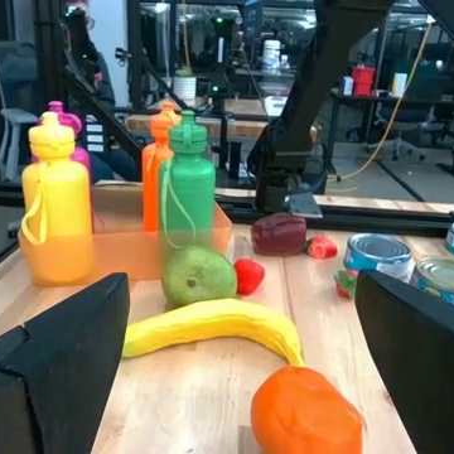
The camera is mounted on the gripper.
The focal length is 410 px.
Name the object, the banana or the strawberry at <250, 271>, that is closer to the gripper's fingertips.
the banana
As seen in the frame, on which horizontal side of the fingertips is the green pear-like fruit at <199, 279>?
left
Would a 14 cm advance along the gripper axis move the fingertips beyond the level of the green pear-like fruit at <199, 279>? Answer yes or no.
no
